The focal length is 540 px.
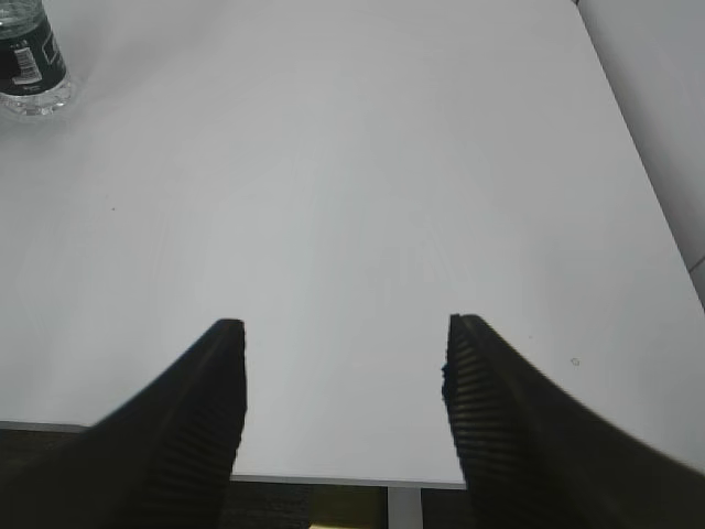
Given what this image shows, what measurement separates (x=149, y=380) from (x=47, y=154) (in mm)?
216

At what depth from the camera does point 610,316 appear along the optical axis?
0.42m

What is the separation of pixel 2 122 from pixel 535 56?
52.3cm

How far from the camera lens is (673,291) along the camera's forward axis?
1.434 ft

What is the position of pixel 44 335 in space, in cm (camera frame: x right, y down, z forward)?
(-20.0, 5.9, 35.1)

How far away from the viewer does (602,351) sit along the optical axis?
0.40 metres

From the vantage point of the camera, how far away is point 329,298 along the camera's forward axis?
0.39 metres

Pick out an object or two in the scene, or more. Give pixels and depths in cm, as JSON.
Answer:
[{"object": "bottle", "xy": [31, 62], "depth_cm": 39.6}]

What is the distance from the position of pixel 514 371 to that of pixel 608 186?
460mm

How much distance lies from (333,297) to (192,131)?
7.87 inches

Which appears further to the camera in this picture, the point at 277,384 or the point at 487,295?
the point at 487,295

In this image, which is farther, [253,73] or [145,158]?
[253,73]

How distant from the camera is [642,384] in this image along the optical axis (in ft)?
1.27

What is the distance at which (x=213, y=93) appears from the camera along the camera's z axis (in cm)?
50.1

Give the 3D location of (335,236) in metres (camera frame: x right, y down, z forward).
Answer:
(-0.015, -0.006, 0.426)

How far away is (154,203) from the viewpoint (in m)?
0.42

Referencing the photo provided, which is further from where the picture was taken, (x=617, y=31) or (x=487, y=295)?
(x=617, y=31)

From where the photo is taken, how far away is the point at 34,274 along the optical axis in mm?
374
